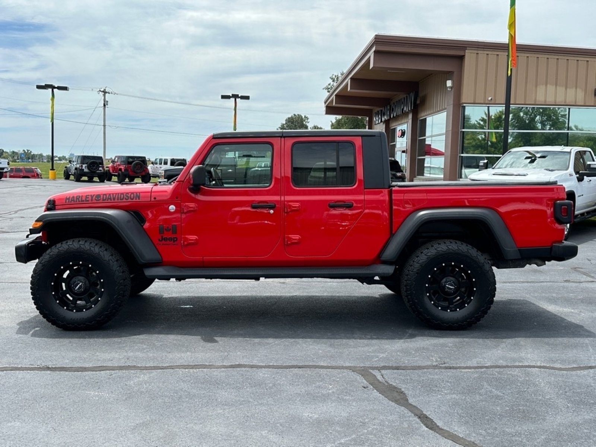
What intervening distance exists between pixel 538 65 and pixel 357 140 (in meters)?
18.1

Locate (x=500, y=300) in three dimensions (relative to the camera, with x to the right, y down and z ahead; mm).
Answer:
(2452, 926, 7438)

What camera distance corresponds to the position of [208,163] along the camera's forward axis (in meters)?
6.00

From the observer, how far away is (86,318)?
5.80 metres

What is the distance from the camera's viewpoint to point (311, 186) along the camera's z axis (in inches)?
235

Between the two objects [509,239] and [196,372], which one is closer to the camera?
[196,372]

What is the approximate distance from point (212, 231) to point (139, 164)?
557cm

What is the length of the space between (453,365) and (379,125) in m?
32.1

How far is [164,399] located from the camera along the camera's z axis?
4168 mm

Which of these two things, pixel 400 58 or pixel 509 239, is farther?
pixel 400 58

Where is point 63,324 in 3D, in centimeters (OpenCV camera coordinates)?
(-222, 96, 582)

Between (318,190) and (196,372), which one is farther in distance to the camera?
(318,190)

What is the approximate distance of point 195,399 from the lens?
4.17m

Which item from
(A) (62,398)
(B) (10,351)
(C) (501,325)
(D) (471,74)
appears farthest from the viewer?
(D) (471,74)

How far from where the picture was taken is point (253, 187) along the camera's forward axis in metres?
5.93

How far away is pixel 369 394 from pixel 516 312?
3149mm

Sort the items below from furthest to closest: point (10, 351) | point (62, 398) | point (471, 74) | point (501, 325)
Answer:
point (471, 74) → point (501, 325) → point (10, 351) → point (62, 398)

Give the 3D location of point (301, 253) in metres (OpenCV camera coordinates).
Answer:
(0.03, 0.29, 5.92)

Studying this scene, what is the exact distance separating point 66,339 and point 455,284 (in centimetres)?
369

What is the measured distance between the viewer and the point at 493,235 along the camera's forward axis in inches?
235

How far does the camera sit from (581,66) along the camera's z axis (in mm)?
21875

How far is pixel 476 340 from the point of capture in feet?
18.7

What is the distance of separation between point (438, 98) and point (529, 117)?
11.4 ft
